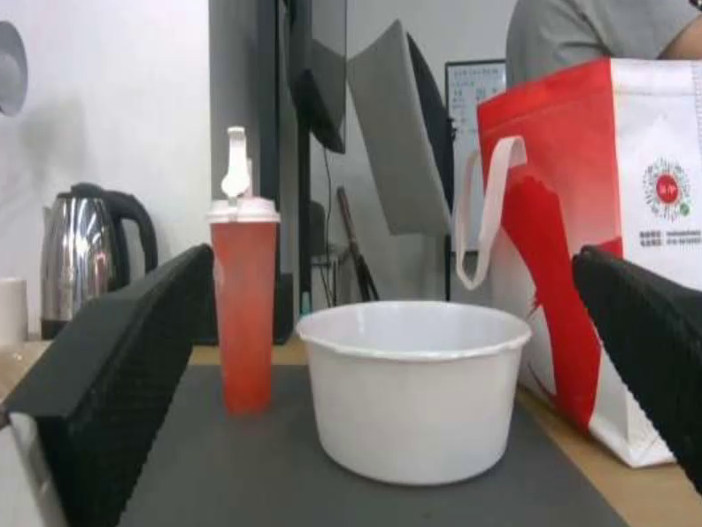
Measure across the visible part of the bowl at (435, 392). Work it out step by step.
Actual span ≈ 17.3 cm
Endpoints: (312, 392), (514, 392)
Apparent span = 514 − 312 = 202 px
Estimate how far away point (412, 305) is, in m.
0.526
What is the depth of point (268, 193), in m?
1.050
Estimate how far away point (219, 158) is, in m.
0.957
